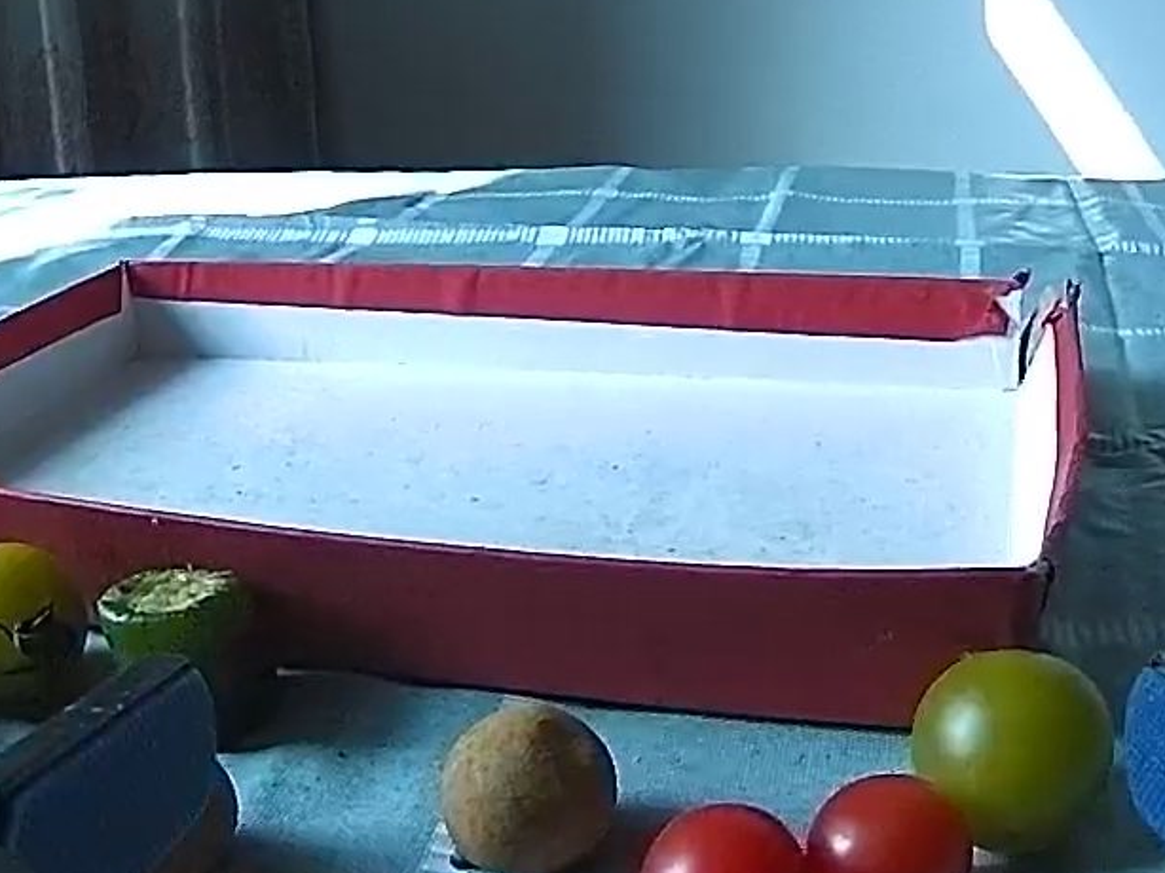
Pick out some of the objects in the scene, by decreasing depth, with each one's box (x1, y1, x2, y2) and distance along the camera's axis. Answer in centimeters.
1. cut green fruit: [95, 567, 269, 748]; 26.0 cm
2. green tomato: [911, 649, 1114, 854]; 21.5 cm

